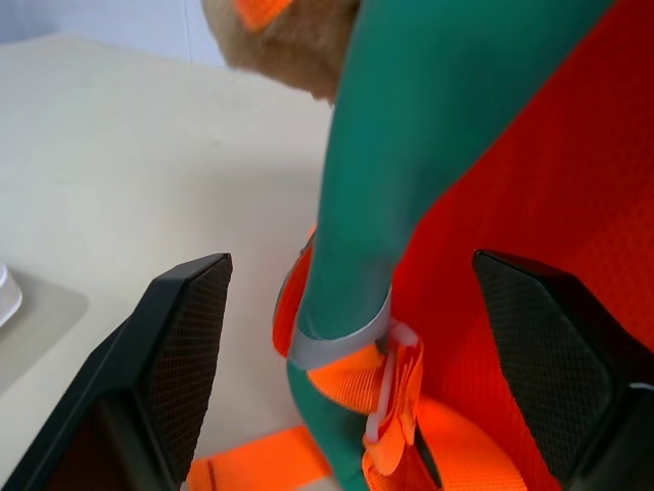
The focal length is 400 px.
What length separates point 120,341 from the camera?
0.06 meters

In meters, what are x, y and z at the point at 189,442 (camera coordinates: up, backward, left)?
(-0.036, -0.073, 0.024)

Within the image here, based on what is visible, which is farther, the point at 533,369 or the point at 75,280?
the point at 75,280

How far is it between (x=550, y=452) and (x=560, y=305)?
0.086ft

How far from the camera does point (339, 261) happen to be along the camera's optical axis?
0.09 meters

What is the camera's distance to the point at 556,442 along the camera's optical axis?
0.07 meters

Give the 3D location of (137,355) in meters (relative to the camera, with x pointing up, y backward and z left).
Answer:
(-0.017, -0.060, 0.028)

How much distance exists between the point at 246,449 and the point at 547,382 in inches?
5.08

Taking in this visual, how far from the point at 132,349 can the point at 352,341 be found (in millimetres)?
63

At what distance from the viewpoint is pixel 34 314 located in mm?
216

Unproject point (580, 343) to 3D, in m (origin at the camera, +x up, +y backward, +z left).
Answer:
(-0.015, -0.063, -0.041)

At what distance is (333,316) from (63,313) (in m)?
0.18

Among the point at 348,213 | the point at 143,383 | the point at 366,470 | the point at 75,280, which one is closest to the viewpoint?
the point at 143,383

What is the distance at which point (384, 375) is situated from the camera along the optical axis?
11.5cm

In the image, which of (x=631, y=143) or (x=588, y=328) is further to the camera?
(x=631, y=143)

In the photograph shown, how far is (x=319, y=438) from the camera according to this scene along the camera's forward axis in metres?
0.14

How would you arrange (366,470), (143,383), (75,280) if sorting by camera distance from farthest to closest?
(75,280)
(366,470)
(143,383)

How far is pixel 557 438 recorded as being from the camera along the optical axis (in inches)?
2.67

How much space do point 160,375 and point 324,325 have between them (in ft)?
0.17

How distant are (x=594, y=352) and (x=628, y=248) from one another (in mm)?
50

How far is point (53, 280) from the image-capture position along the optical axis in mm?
235

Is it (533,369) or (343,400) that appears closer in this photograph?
(533,369)

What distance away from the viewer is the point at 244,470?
15.6cm
